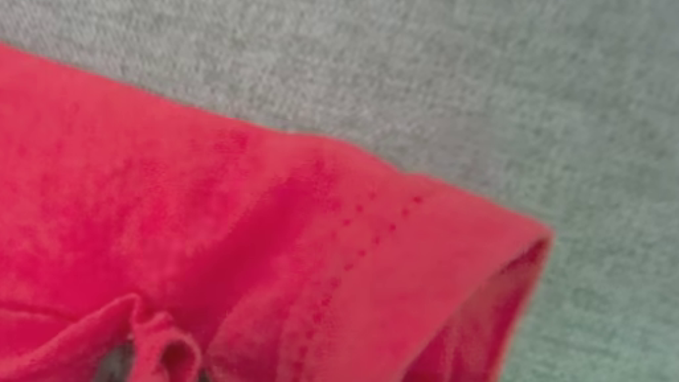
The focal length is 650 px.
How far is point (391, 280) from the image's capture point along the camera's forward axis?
88mm

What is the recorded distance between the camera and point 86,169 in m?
0.092

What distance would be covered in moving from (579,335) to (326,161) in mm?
41

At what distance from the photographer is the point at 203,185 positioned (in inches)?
3.62

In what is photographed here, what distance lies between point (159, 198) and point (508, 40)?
0.057m

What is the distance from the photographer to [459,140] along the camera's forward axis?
105mm

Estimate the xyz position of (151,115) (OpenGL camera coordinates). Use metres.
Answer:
(-0.027, 0.011, -0.095)

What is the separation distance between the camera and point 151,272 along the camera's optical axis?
0.090 m

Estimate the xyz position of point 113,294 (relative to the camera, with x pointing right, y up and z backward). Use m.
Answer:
(-0.032, -0.015, -0.089)

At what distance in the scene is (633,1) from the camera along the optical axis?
0.371 ft

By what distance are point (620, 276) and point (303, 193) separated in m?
0.044

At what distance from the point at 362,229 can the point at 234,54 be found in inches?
1.40

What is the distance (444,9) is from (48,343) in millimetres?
78

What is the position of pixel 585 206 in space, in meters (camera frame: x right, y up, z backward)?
(0.033, -0.003, -0.104)

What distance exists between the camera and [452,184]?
0.103 metres

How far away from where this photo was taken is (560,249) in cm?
10.2

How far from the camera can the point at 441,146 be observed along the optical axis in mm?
105

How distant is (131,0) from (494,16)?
5.6 cm
